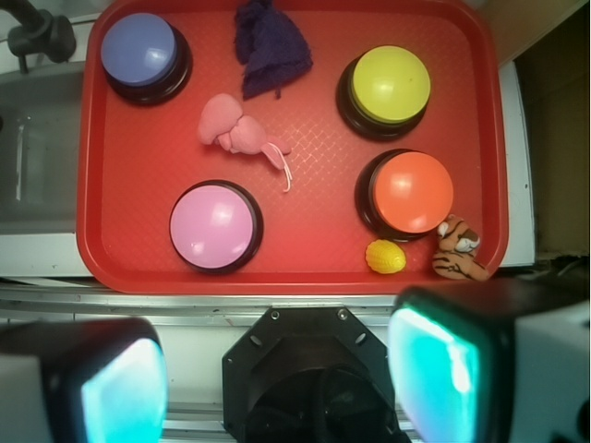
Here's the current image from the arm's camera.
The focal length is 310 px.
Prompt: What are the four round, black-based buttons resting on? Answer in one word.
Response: Tray

Prompt: Need depth of the red tray at x=295, y=268 from the camera. Say it as you would aloud.
Response: eleven inches

Prompt: Would you say the yellow button at x=390, y=83 sits under 20 inches away from the camera? (Y/N)
Response: Y

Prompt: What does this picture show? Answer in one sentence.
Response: A red tray holds four round buttons in blue, yellow, orange and pink, along with a purple cloth item, a pink soft toy, a small yellow object and a toy tiger, with a gripper in view at the bottom.

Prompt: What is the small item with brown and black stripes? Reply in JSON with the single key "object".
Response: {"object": "toy tiger"}

